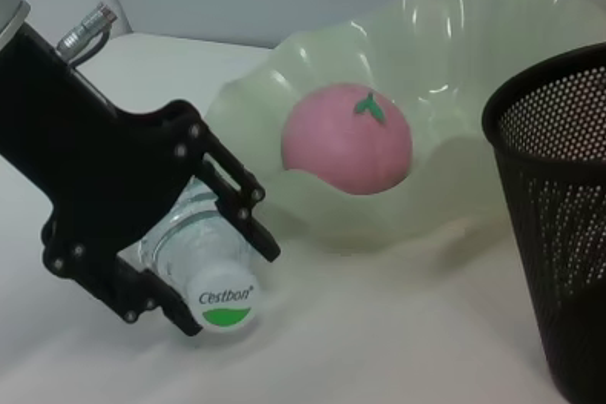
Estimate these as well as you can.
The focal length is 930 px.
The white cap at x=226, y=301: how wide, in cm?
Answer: roughly 3 cm
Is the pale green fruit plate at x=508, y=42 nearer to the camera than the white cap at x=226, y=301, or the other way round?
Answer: Looks like the white cap.
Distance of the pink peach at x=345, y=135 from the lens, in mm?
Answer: Approximately 458 mm.
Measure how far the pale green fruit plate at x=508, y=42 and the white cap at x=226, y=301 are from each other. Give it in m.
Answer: Somewhere around 0.24 m.
